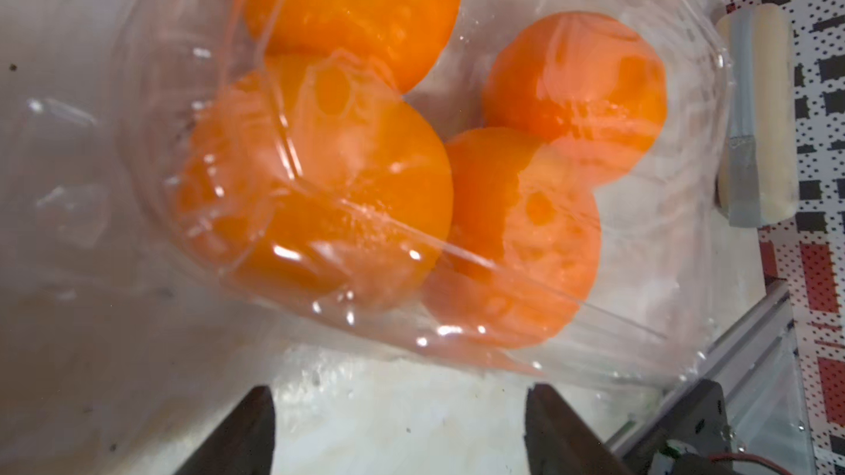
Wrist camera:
**Question:** If this image were a map with north pointing down, which of the small round bright-orange fruit seen at (527,216) or the orange seen at (578,79) would lie further north?
[a] the orange
[b] the small round bright-orange fruit
**Answer:** [b]

**Question:** Which has less clearance from the photo's bottom edge, the orange seen at (578,79) or the small round bright-orange fruit seen at (527,216)?
[a] the small round bright-orange fruit
[b] the orange
**Answer:** [a]

